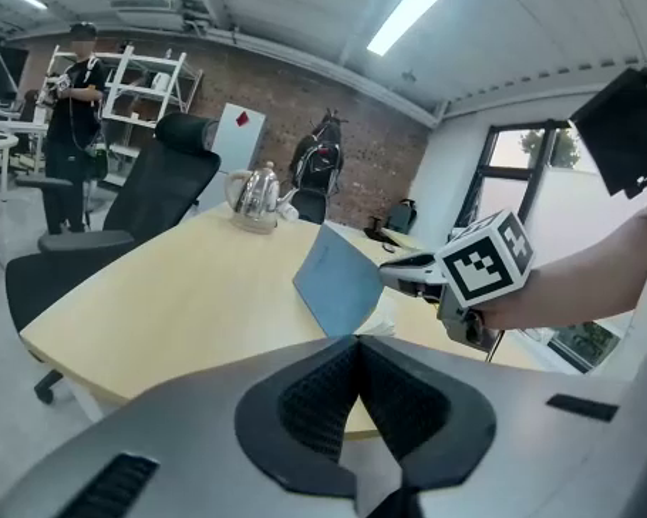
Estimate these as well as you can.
Along the viewing direction, how far away is the spot at pixel (424, 225)?
about 3.03 metres

Compute the norm of the vector from the spot at pixel (482, 211) to the spot at pixel (424, 225).
about 0.91 metres

What's the length of the vector from the spot at pixel (235, 80) to the spot at pixel (496, 254)?
about 3.87 metres

Please tell me the depth of the spot at pixel (441, 188) as seen from the camera.
about 2.78 metres

